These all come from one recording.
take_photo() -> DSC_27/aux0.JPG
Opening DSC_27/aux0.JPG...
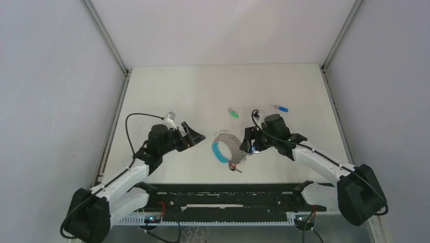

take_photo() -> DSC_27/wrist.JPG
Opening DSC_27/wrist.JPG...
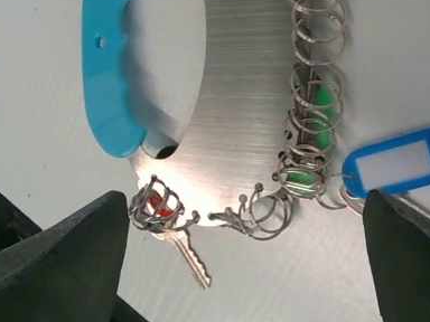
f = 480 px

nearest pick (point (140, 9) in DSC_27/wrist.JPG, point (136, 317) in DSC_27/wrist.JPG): point (140, 9) in DSC_27/wrist.JPG
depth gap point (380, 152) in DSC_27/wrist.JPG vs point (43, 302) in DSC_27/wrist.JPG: 103mm
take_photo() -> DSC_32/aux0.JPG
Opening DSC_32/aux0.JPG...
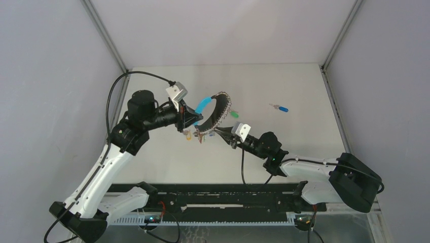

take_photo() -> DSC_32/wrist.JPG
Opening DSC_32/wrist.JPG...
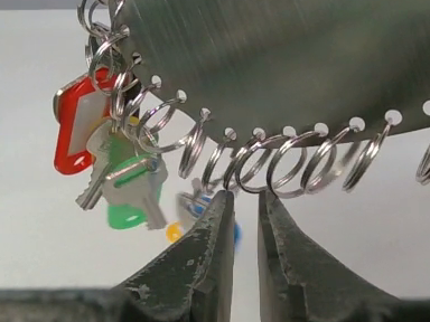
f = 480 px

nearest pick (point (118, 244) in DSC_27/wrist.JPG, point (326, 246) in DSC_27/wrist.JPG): point (118, 244) in DSC_27/wrist.JPG
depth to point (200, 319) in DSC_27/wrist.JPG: 259mm
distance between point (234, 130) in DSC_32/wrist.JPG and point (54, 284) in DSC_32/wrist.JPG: 265mm
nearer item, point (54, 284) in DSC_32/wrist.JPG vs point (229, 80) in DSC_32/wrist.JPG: point (229, 80) in DSC_32/wrist.JPG
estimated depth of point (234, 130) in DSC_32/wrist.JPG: 142mm
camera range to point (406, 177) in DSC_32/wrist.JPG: 532mm
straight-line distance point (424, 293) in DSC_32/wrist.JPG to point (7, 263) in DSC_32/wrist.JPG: 345mm
